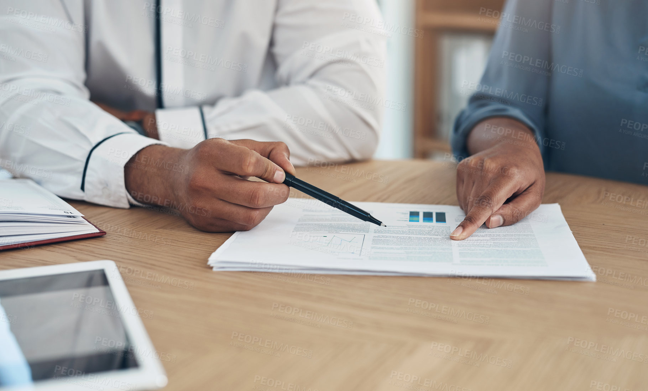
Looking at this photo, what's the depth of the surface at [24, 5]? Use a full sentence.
From where the picture was taken, the surface at [24, 5] is about 77.4 cm away.

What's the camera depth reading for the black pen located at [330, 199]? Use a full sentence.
Measured from the camera, the black pen located at [330, 199] is 57.7 cm away.

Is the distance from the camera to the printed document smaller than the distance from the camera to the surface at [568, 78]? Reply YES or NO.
YES.

